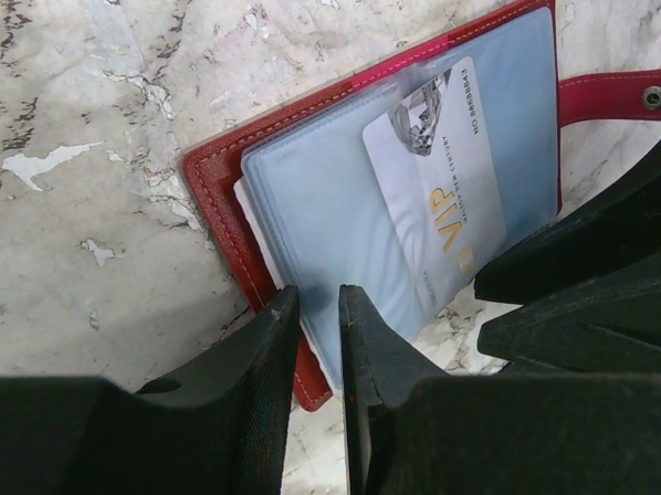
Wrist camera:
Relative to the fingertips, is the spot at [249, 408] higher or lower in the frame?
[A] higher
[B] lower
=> B
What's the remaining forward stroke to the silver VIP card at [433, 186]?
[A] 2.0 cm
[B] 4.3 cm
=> B
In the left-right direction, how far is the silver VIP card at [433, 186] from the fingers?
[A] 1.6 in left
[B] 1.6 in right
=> B
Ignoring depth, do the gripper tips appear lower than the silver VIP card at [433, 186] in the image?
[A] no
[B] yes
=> B
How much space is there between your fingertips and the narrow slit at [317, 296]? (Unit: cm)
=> 0.8 cm
